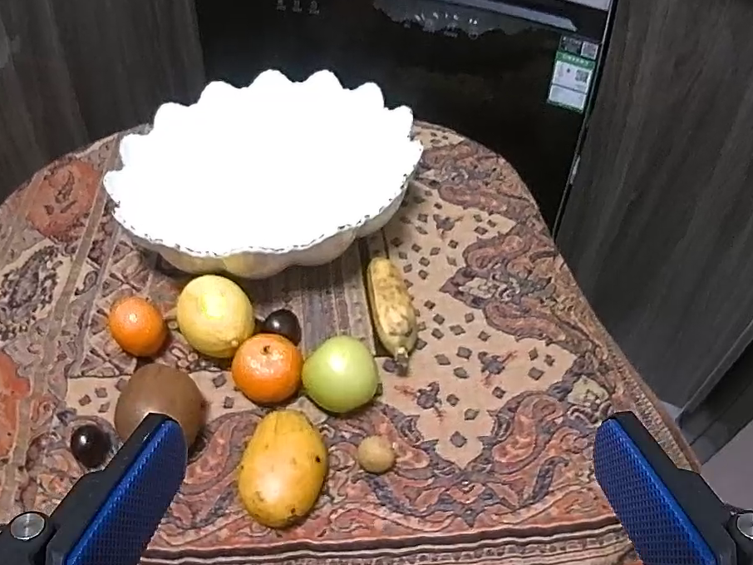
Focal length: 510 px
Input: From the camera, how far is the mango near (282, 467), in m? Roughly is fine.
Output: About 0.27 m.
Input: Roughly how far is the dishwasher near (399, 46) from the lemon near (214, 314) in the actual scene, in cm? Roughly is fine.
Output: Looks like 43 cm.
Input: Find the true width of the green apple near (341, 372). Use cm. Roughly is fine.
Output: Around 5 cm across.
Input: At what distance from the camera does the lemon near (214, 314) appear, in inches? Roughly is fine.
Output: About 13 in.
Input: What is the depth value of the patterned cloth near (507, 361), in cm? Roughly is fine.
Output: Depth: 36 cm.
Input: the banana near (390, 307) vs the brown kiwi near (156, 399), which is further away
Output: The banana is farther.
